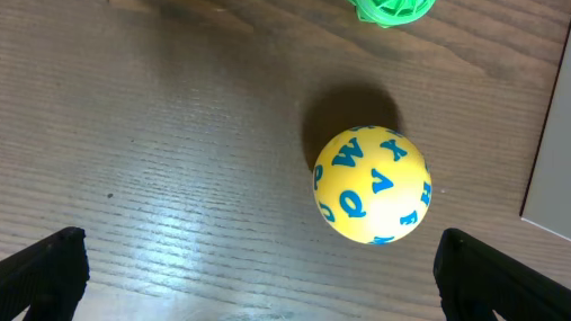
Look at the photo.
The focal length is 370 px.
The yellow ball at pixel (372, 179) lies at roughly 18.2 cm from the camera.
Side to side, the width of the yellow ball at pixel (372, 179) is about 6.0 cm.
